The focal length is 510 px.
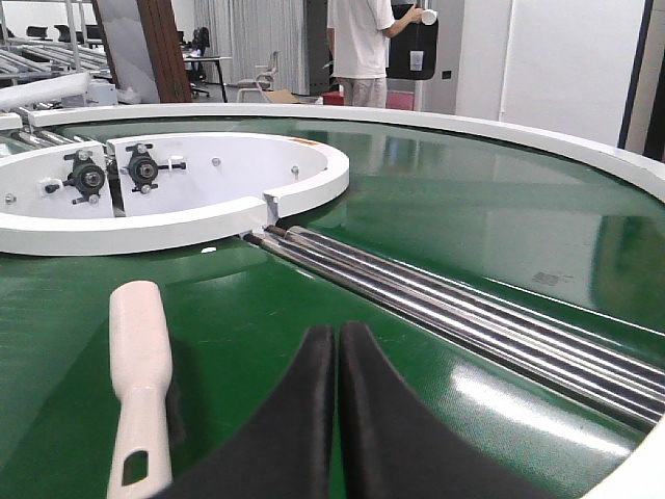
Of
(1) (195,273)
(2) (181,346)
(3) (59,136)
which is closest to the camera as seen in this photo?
(2) (181,346)

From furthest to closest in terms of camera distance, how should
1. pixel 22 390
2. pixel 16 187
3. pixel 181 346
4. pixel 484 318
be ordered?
pixel 16 187, pixel 484 318, pixel 181 346, pixel 22 390

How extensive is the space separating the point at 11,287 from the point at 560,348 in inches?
21.21

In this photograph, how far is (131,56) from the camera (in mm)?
2105

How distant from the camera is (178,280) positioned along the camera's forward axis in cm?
55.6

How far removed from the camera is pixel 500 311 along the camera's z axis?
501 millimetres

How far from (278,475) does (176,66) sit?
2140 millimetres

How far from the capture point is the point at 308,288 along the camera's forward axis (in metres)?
0.540

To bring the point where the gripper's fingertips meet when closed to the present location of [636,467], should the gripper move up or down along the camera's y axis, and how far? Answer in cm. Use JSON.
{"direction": "down", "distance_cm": 8.8}

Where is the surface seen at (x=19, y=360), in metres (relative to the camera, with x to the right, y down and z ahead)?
(-0.257, 0.105, 0.422)

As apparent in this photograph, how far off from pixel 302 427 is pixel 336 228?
0.646 meters

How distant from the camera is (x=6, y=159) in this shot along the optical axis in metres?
0.895

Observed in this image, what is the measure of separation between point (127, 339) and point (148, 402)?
3.55 inches

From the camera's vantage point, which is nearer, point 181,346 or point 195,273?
point 181,346

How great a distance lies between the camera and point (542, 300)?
0.526m

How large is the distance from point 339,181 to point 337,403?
0.717 metres

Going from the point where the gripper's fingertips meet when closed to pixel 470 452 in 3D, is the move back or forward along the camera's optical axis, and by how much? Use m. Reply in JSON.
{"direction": "back", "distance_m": 0.050}

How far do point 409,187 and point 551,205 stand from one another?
0.230m

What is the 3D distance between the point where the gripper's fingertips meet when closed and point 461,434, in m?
0.260

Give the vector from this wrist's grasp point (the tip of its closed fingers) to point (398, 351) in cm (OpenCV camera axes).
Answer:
(5.4, 7.1, 31.0)

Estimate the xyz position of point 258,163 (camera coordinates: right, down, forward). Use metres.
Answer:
(-0.167, -0.150, 1.129)

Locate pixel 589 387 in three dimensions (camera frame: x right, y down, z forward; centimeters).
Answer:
(19.5, 11.9, 39.7)

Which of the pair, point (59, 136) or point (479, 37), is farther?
point (479, 37)

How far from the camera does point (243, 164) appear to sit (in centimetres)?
114.1

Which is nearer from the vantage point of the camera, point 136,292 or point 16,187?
point 136,292

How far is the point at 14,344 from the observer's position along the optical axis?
443 millimetres

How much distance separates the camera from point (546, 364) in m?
0.423
